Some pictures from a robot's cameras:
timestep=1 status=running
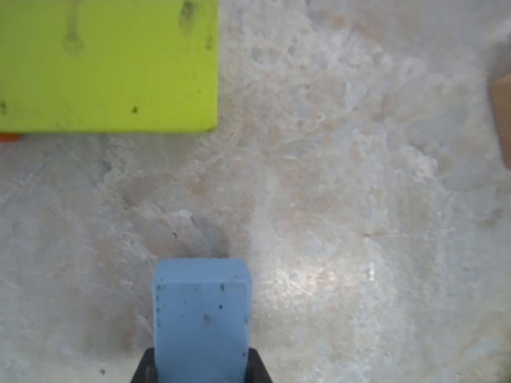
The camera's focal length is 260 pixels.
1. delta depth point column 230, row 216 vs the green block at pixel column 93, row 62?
1.2in
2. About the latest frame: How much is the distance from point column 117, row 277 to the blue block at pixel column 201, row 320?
1.5in
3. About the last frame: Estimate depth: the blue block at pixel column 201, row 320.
2.8in
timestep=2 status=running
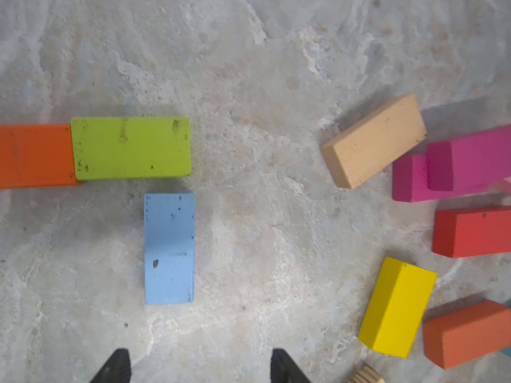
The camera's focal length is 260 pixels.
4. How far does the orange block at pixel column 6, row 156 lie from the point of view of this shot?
4.4in
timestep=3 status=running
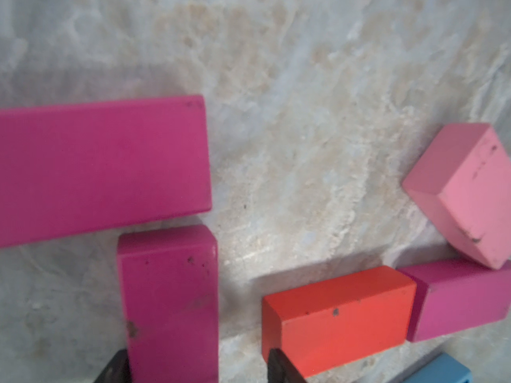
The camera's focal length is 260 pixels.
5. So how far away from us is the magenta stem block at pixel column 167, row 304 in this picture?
2.9in
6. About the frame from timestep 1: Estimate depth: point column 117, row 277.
3.4in
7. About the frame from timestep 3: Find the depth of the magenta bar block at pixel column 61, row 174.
2.1in
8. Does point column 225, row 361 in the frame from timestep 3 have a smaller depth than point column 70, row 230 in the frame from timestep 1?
No
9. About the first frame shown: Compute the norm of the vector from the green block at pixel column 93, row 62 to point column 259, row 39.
1.9in
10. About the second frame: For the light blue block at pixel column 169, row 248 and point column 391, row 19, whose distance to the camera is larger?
Point column 391, row 19
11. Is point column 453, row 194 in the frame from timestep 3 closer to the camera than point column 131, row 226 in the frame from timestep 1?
No
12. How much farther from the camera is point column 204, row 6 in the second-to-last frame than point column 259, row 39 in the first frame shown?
2.8in
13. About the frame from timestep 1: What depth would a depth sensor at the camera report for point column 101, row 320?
3.4in
